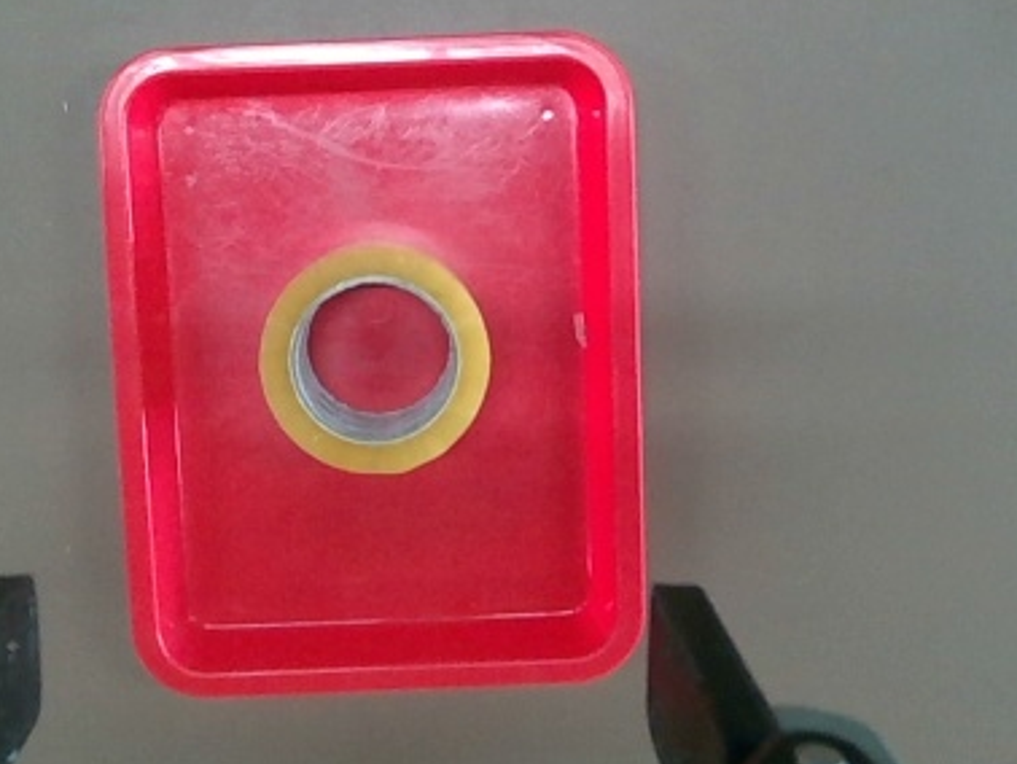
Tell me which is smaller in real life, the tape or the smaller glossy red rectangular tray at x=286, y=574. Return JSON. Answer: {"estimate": "tape"}
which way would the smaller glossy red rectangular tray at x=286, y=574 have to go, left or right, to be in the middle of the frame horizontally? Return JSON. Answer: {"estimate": "right"}
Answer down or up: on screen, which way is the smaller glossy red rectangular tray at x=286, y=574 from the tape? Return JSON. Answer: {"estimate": "down"}
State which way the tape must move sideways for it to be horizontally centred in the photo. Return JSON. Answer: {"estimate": "right"}
